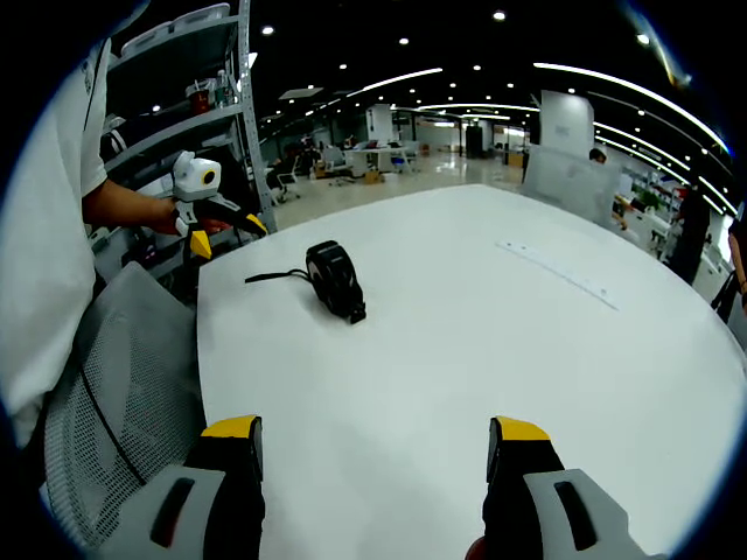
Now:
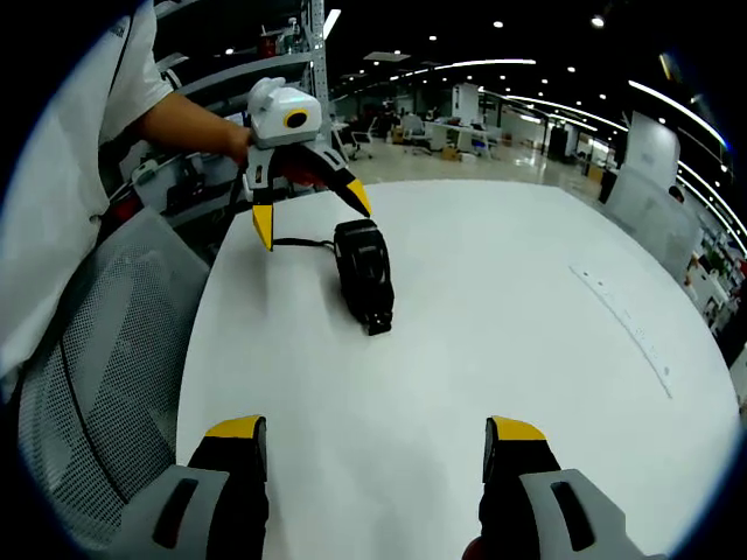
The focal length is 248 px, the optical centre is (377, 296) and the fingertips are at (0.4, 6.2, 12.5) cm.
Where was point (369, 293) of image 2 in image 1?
[344, 292]
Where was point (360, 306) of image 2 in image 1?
[339, 304]
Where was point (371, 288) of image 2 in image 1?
[344, 291]
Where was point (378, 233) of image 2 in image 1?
[341, 248]
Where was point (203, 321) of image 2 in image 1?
[206, 353]
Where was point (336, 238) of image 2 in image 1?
[309, 259]
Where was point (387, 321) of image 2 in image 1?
[362, 310]
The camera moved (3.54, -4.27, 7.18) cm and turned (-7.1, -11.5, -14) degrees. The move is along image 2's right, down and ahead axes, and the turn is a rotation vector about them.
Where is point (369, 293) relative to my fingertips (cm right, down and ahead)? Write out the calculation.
Match in image 1: (344, 292)
Lens distortion: small
With the camera's turn undone = (344, 292) rotated by (7.1, 11.5, 14) degrees = (399, 260)
Parallax in y = 260 - 293 = -33 px
Pixels from centre = 260 - 296 = -36 px
Depth = (focal length * move down - pixels from centre * move ahead) / parallax = (248 * (-4.27) - (-36) * 7.18) / (-33) = (-1058.96 - (-258.48)) / (-33) = -800.48 / (-33) = 24.3 cm
Right of the camera = (x - centre x) * depth / focal length = (369 - 377) * 24.3 / 248 = -0.8 cm
Down from the camera = (y - centre y) * depth / focal length = (293 - 296) * 24.3 / 248 = -0.3 cm
From the fingertips = (right, down, depth) - fingertips = (-0.8, -0.3, 24.3) - (0.4, 6.2, 12.5) = (-1.2, -6.5, 11.8) cm
Would closing now pinch that exact spot? no
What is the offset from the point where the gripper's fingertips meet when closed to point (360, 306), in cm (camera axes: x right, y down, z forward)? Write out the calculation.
Match in image 1: (339, 304)
Lens distortion: small
With the camera's turn undone = (339, 304) rotated by (7.1, 11.5, 14) degrees = (392, 270)
Parallax in y = 270 - 306 = -36 px
Pixels from centre = 270 - 296 = -26 px
Depth = (focal length * move down - pixels from centre * move ahead) / parallax = (248 * (-4.27) - (-26) * 7.18) / (-36) = (-1058.96 - (-186.68)) / (-36) = -872.28 / (-36) = 24.2 cm
Right of the camera = (x - centre x) * depth / focal length = (360 - 377) * 24.2 / 248 = -1.7 cm
Down from the camera = (y - centre y) * depth / focal length = (306 - 296) * 24.2 / 248 = 1.0 cm
From the fingertips = (right, down, depth) - fingertips = (-1.7, 1.0, 24.2) - (0.4, 6.2, 12.5) = (-2.1, -5.2, 11.7) cm
Would closing now pinch that exact spot? no
